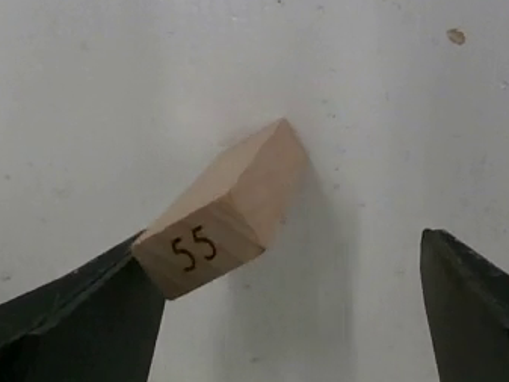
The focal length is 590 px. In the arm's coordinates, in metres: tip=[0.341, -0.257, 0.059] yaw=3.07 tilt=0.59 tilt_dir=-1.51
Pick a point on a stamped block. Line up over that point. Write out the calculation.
Stamped block: pixel (222, 213)
Going straight down, the gripper lands at: (307, 188)
Offset right in the picture ≈ -0.009 m
Offset up in the picture ≈ 0.019 m (as if seen from straight overhead; perspective puts the point's pixel below the landing spot)
Picture right, in the arm's axes = (cos(yaw), sin(yaw)) = (cos(3.07), sin(3.07)) = (-0.997, 0.072)
Picture up, in the arm's axes = (-sin(yaw), cos(yaw)) = (-0.072, -0.997)
Move = offset right · picture right + offset up · picture up = -0.009 · (-0.997, 0.072) + 0.019 · (-0.072, -0.997) = (0.008, -0.020) m
New position = tip + move = (0.341, -0.257) + (0.008, -0.020) = (0.349, -0.277) m
Length of the move = √(0.008² + (-0.020)²) = 0.022 m
Lined up already (within 0.02 m)? 0.022 ≥ 0.02, so no
